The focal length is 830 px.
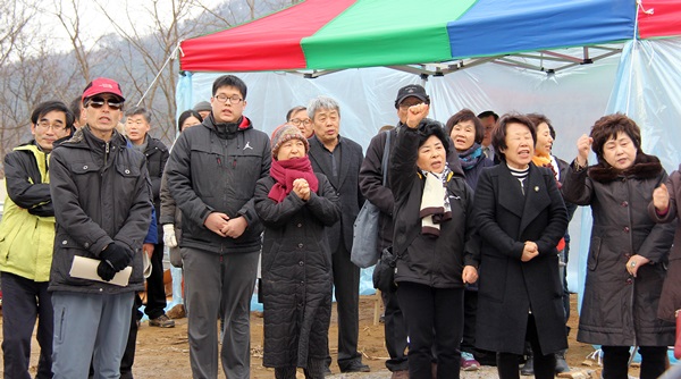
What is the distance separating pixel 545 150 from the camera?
542 cm

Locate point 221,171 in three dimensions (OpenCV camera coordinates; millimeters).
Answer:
(-696, -103, 4859)

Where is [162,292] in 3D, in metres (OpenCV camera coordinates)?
(-1.63, 0.94, 7.59)

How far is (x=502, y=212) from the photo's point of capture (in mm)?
4438

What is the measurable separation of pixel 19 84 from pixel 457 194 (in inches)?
637

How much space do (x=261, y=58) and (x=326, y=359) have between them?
2.67m

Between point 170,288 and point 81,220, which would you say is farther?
point 170,288

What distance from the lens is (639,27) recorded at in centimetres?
536

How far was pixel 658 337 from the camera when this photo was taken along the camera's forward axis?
13.8 ft

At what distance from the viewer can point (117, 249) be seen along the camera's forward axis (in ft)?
13.3

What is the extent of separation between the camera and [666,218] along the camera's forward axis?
4059mm

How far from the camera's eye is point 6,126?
64.2ft

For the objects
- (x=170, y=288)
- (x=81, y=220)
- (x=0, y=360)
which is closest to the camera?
(x=81, y=220)

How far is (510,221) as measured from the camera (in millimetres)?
4414

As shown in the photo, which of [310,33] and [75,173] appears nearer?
[75,173]

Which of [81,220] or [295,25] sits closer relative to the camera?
[81,220]

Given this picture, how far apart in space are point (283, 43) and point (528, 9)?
198 centimetres

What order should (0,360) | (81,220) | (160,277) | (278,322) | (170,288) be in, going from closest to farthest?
(81,220), (278,322), (0,360), (160,277), (170,288)

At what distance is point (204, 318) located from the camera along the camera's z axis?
4883 mm

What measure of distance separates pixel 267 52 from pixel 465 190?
268cm

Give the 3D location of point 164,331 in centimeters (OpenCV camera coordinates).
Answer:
(-157, 126, 735)

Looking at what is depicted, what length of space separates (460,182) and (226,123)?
1.42 m

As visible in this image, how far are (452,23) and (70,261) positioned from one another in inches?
124
